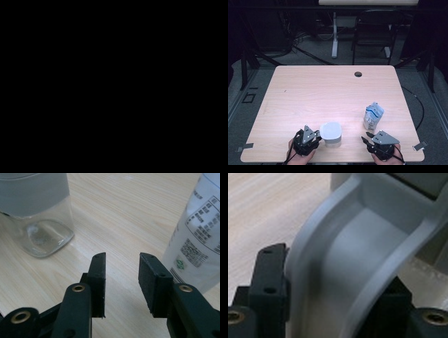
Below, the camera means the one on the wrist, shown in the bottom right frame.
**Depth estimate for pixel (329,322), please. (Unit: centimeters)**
8.9cm.

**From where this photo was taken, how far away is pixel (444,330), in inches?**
2.9in.

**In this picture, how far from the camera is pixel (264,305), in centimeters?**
7.8cm.

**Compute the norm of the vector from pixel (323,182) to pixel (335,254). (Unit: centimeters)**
13.3cm.

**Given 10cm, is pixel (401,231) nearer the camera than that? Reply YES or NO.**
YES.

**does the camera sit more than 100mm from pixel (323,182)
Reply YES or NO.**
YES.

